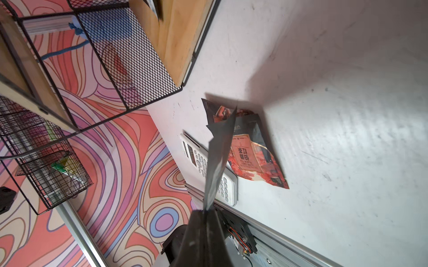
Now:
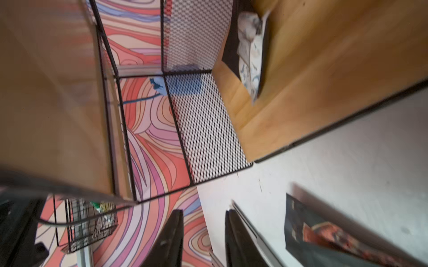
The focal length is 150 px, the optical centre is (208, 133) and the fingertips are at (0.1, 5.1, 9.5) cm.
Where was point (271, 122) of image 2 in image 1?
[176, 40]
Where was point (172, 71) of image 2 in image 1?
[84, 6]
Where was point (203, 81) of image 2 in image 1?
[129, 19]
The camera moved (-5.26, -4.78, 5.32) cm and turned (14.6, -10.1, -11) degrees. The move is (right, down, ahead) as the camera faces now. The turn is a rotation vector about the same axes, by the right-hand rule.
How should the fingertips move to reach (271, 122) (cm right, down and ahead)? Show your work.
Same point in image 1: (176, 40)
Lens distortion: small
Without the rotation = (176, 40) rotated by (-14.6, 10.1, 11) degrees = (218, 86)
Parallax in x = 218 - 271 = -53 px
Pixels from centre = 218 - 208 = 10 px
Depth = (focal length * move right - pixels from centre * move ahead) / parallax = (150 * (-5.26) - 10 * 5.32) / (-53) = (-789 - 53.2) / (-53) = -842.2 / (-53) = 15.9 cm
Right of the camera = (x - centre x) * depth / focal length = (271 - 208) * 15.9 / 150 = 6.7 cm
Down from the camera = (y - centre y) * depth / focal length = (122 - 133) * 15.9 / 150 = -1.2 cm
From the fingertips = (right, down, depth) - fingertips = (6.7, -1.2, 15.9) - (0.1, 5.1, 9.5) = (6.6, -6.3, 6.4) cm
Would the fingertips close on that exact spot? no
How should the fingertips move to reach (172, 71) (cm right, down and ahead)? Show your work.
Same point in image 1: (84, 6)
Lens distortion: small, but non-square pixels can throw off triangulation
Estimated depth ~ 23.2 cm
Right of the camera ~ -5.4 cm
Down from the camera ~ -9.0 cm
From the fingertips = (right, down, depth) - fingertips = (-5.4, -9.0, 23.2) - (0.1, 5.1, 9.5) = (-5.5, -14.1, 13.7) cm
Would the fingertips close on that exact spot? no
